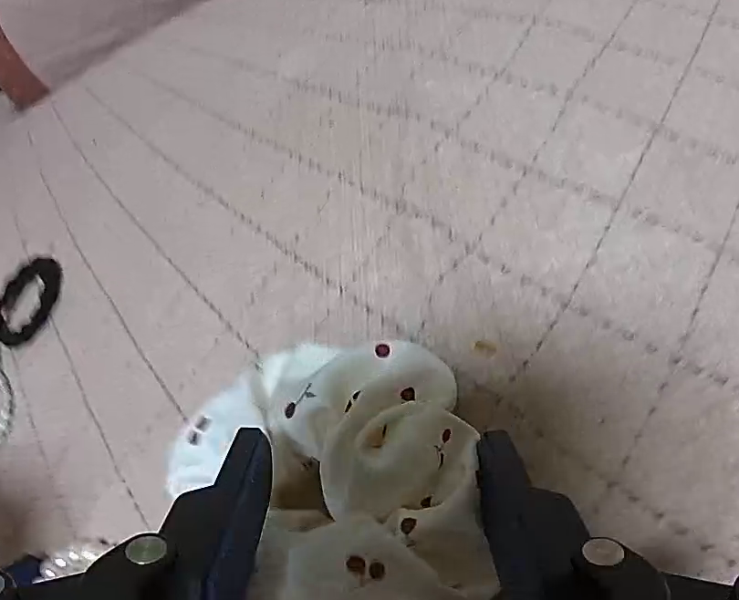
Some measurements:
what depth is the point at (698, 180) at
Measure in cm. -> 14.1 cm
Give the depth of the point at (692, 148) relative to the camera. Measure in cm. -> 14.7 cm
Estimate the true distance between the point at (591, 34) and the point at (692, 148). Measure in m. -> 0.073 m
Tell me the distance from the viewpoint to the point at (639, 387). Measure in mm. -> 122 mm
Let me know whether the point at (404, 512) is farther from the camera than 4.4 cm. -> yes
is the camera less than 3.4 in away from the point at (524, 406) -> no
